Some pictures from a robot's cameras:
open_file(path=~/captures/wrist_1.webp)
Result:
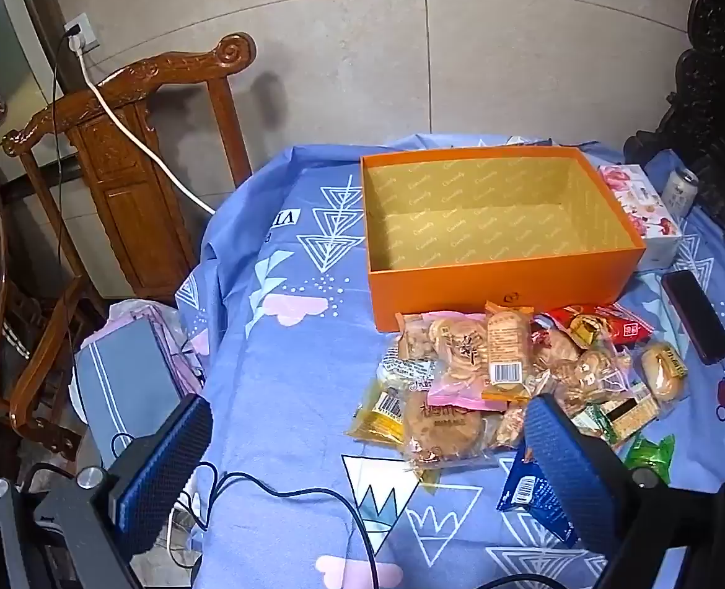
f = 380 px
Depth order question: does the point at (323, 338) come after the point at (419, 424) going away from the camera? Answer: Yes.
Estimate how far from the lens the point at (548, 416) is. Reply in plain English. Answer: From where the picture was taken, the point at (548, 416) is about 0.094 meters away.
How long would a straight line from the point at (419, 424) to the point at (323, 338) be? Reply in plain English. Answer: The estimated distance from the point at (323, 338) to the point at (419, 424) is 0.188 meters.
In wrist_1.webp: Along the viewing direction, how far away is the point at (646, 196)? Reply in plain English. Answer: The point at (646, 196) lies at roughly 0.453 meters from the camera.
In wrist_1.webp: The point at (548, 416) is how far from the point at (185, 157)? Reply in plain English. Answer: The segment joining the point at (185, 157) and the point at (548, 416) has a length of 0.867 meters.
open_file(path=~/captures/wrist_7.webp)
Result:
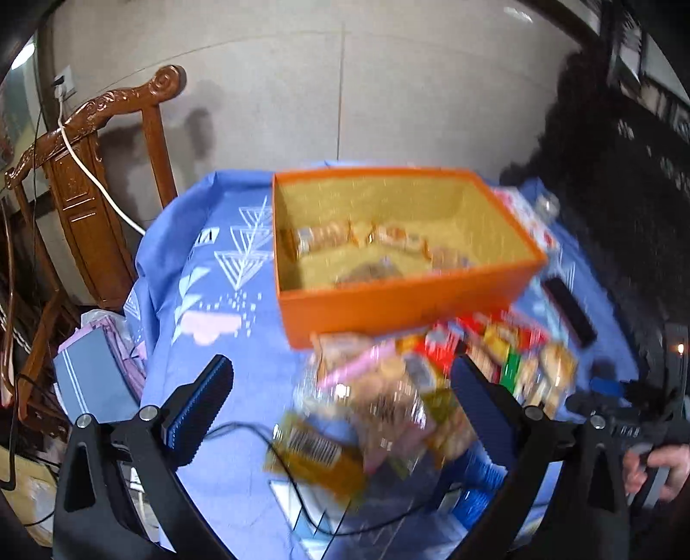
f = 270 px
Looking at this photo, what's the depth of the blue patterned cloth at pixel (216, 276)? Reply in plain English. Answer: The blue patterned cloth at pixel (216, 276) is at a depth of 0.377 meters.
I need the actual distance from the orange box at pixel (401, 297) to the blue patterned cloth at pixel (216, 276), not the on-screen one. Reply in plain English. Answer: Measured in 3D, the distance from the orange box at pixel (401, 297) to the blue patterned cloth at pixel (216, 276) is 0.280 meters.
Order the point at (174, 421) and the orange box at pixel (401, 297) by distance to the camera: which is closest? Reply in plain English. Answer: Between the point at (174, 421) and the orange box at pixel (401, 297), the lens is nearest to the point at (174, 421).
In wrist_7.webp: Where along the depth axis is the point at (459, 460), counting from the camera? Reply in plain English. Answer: The camera is separated from the point at (459, 460) by 0.209 meters.
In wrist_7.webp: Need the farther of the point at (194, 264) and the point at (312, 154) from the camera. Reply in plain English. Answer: Comparing how far the point at (194, 264) and the point at (312, 154) are from the camera, the farther is the point at (312, 154).
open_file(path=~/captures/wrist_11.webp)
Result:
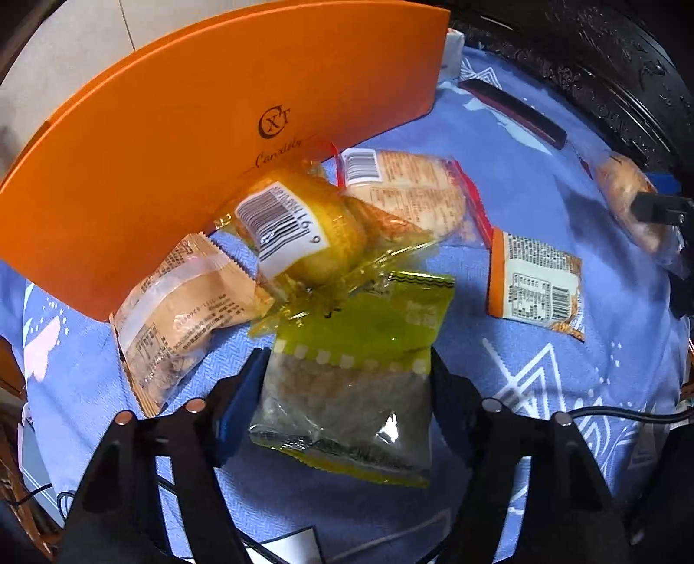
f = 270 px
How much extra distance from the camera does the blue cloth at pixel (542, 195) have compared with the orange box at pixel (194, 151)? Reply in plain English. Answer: Taking the orange box at pixel (194, 151) as the reference, the blue cloth at pixel (542, 195) is farther away by 0.070 meters.
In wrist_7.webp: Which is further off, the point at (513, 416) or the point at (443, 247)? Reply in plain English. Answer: In terms of distance to the camera, between the point at (513, 416) and the point at (443, 247) the larger belongs to the point at (443, 247).
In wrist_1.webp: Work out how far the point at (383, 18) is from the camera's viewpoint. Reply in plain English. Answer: Looking through the camera, the point at (383, 18) is about 0.501 meters away.
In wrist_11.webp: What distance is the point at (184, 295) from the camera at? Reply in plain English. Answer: The point at (184, 295) sits 0.106 meters from the camera.
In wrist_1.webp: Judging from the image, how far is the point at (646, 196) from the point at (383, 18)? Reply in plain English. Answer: The point at (383, 18) lies at a distance from the point at (646, 196) of about 0.504 meters.
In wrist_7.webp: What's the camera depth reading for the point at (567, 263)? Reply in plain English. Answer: The z-distance from the camera to the point at (567, 263) is 0.427 meters.
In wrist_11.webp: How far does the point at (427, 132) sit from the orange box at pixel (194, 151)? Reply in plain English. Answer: The vector from the orange box at pixel (194, 151) to the point at (427, 132) has a length of 0.190 meters.
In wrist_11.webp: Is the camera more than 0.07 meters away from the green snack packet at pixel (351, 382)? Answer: Yes.
